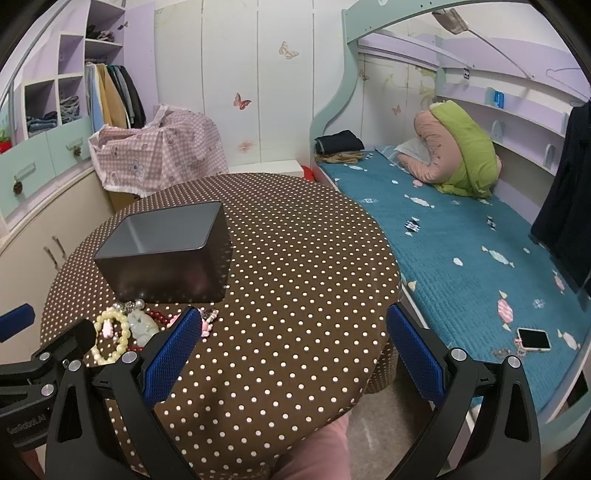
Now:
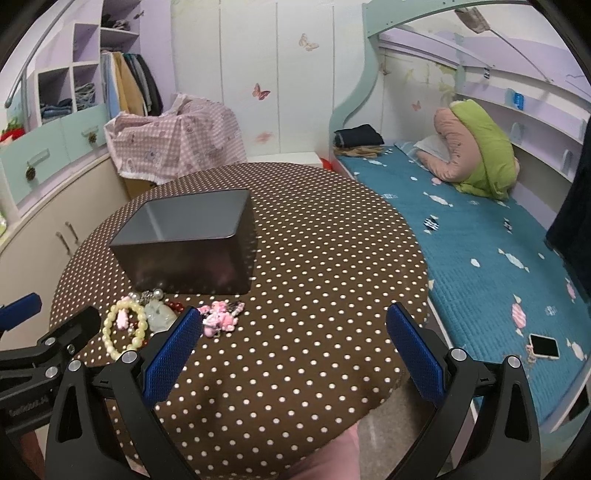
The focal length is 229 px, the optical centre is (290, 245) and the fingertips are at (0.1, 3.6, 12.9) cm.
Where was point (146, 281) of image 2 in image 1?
[129, 292]
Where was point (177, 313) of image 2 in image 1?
[157, 321]
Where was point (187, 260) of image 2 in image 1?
[167, 271]
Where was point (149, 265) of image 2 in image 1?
[131, 277]
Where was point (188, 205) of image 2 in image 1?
[166, 219]
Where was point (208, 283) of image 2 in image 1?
[186, 292]
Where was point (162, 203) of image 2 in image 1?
[142, 217]
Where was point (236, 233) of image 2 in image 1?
[206, 245]
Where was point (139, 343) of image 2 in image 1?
[123, 350]
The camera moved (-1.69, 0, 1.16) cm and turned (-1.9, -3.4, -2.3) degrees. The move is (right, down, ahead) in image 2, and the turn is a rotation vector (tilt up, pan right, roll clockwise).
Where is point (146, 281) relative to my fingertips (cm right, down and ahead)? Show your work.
Match in image 1: (129, 292)
Lens distortion: too large to triangulate
Estimated depth ≈ 21.0 cm
Right of the camera ≈ -15.6 cm
Down from the camera ≈ 3.9 cm
Offset = (right, down, depth) - fingertips = (-15.6, 3.9, 21.0) - (0.1, 3.6, 12.9) = (-15.7, 0.3, 8.1) cm
Is that point where the fingertips would close? no
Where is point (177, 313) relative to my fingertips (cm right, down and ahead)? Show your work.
Match in image 1: (157, 321)
Lens distortion: too large to triangulate
Estimated depth ≈ 19.9 cm
Right of the camera ≈ -11.2 cm
Down from the camera ≈ 6.7 cm
Offset = (right, down, depth) - fingertips = (-11.2, 6.7, 19.9) - (0.1, 3.6, 12.9) = (-11.3, 3.1, 7.0) cm
Is that point where the fingertips would close? no
